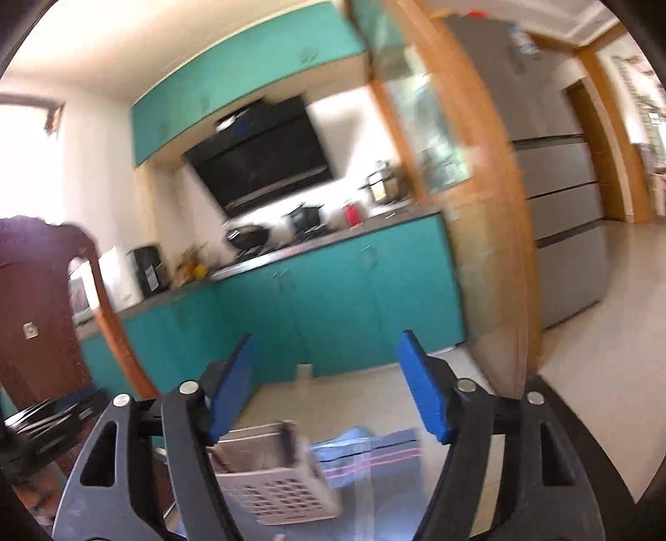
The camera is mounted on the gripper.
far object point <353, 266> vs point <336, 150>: Point <336, 150>
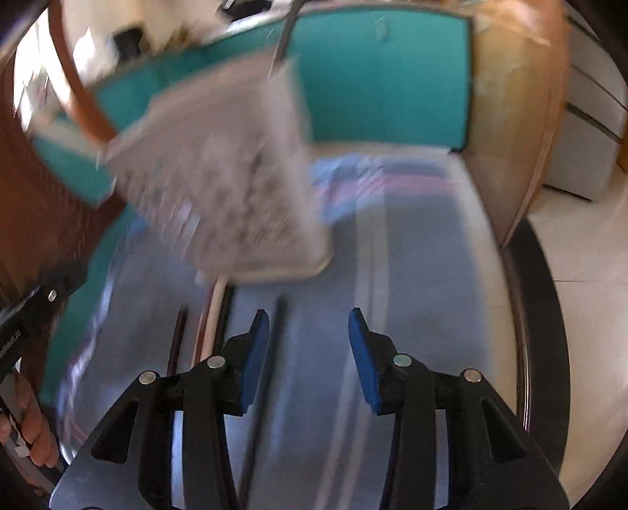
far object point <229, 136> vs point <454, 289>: Point <454, 289>
